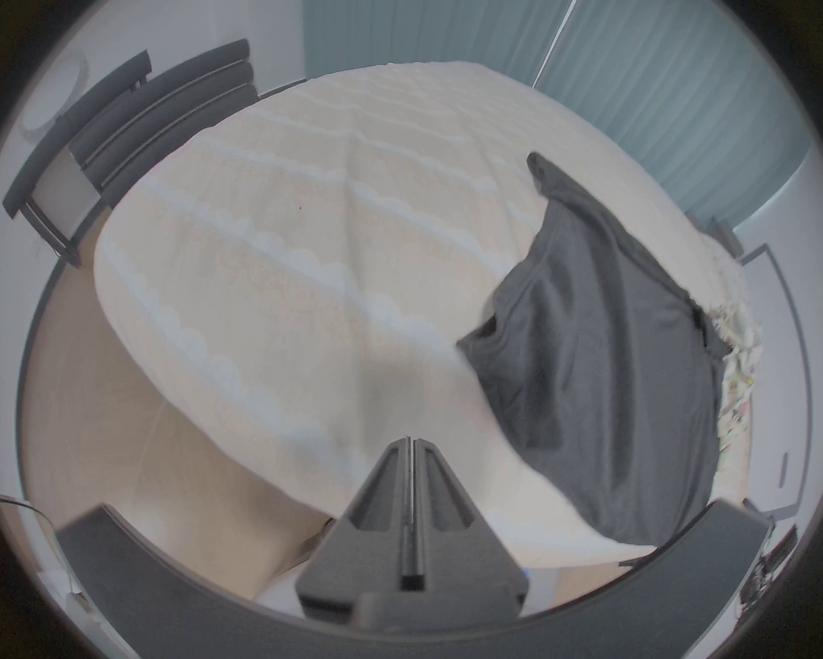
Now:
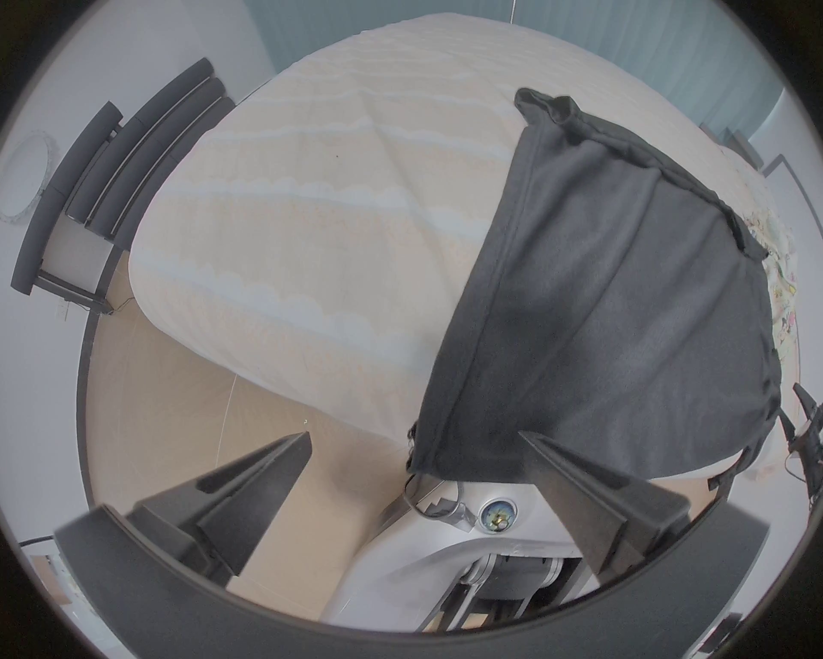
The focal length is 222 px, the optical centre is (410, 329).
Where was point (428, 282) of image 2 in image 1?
[344, 375]
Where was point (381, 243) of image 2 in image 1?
[310, 323]
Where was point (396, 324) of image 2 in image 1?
[305, 411]
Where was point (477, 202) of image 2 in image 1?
[418, 295]
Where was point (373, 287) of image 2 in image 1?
[292, 368]
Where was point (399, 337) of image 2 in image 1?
[306, 423]
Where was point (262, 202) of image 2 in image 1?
[217, 239]
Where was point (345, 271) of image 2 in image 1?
[270, 345]
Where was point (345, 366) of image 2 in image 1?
[255, 435]
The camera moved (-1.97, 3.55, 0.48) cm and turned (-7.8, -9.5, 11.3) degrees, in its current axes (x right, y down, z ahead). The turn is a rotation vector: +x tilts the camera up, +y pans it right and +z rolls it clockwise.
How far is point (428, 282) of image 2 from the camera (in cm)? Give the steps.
In image 1: (344, 375)
Lens distortion: small
With the camera's turn undone = (344, 375) rotated by (7.8, 9.5, -11.3) degrees = (390, 351)
Disparity in y = 351 - 282 = 69 px
Pixels from centre = 351 - 329 = 22 px
Depth = (focal length × move down - pixels from centre × move ahead) / disparity = (222 × 3.55 - 22 × 0.48) / 69 = (788.1 - 10.56) / 69 = 777.54 / 69 = 11.3 cm
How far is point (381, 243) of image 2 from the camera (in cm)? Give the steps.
In image 1: (310, 323)
Lens distortion: small
With the camera's turn undone = (310, 323) rotated by (7.8, 9.5, -11.3) degrees = (349, 309)
Disparity in y = 309 - 243 = 66 px
Pixels from centre = 309 - 329 = -20 px
Depth = (focal length × move down - pixels from centre × move ahead) / disparity = (222 × 3.55 - (-20) × 0.48) / 66 = (788.1 - (-9.6)) / 66 = 797.7 / 66 = 12.1 cm
